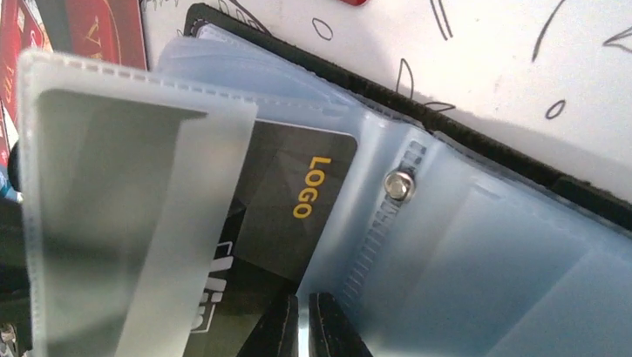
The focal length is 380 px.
estimated depth of pixel (520, 199) = 0.059 m
excess range of pixel (196, 40) relative to pixel (295, 126) = 0.027 m
pixel (46, 329) z distance from camera = 0.068 m
depth to pixel (373, 60) = 0.079 m
pixel (8, 208) depth value = 0.072 m
